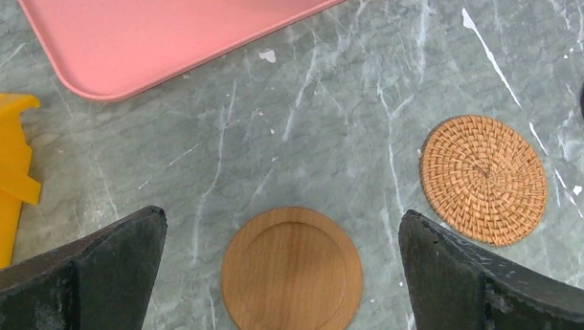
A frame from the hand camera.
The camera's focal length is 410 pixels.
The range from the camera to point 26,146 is 259 millimeters.
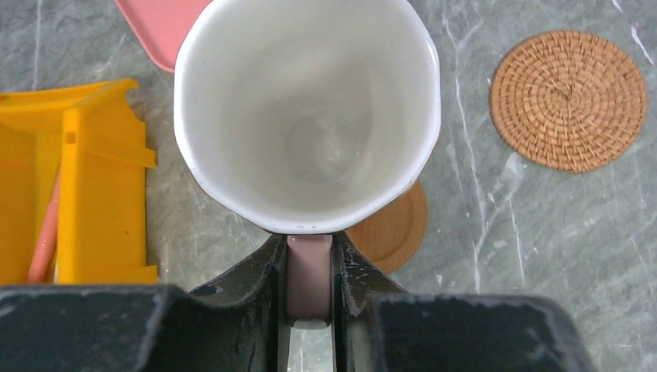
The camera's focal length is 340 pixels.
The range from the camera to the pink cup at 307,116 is 156 millimeters.
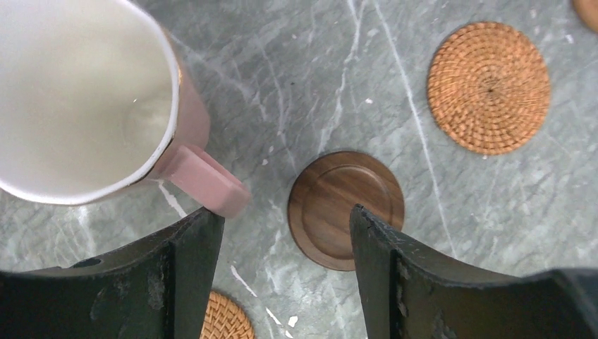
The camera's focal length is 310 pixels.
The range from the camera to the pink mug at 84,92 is 154 millimeters.
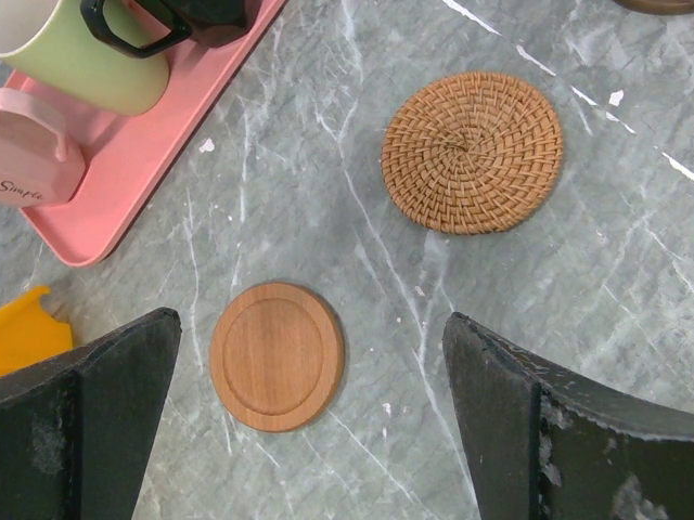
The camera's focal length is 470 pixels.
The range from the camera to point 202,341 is 309 millimeters.
